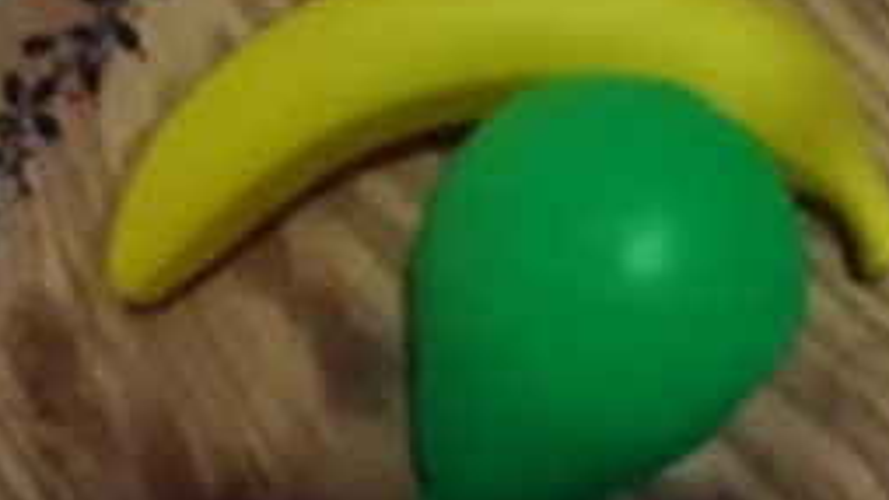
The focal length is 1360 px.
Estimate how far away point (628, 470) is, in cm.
22.7
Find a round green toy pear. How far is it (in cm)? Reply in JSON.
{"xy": [610, 274], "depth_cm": 21.3}
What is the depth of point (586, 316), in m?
0.213
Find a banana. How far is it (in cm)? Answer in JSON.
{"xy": [477, 19], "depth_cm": 25.2}
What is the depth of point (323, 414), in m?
0.269
